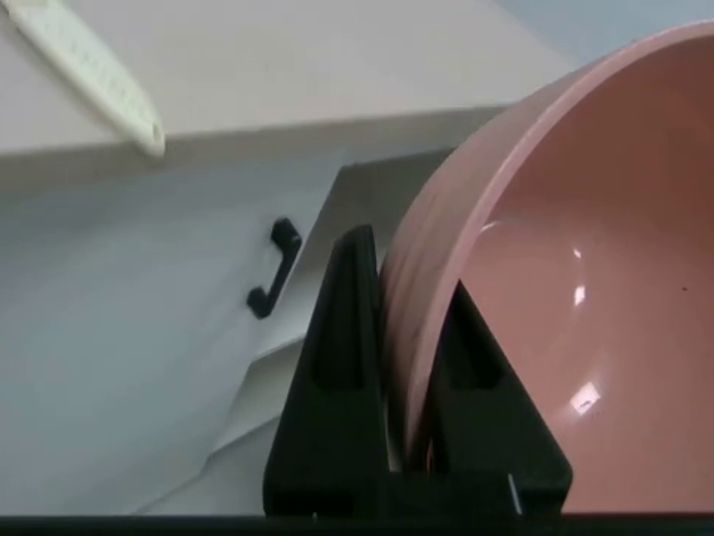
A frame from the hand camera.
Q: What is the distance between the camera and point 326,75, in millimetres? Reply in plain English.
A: Maybe 349 millimetres.
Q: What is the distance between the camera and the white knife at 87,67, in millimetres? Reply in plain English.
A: Maybe 235 millimetres.
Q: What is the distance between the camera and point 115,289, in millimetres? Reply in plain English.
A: Maybe 301 millimetres.
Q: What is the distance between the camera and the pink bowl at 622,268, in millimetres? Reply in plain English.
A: Maybe 164 millimetres.
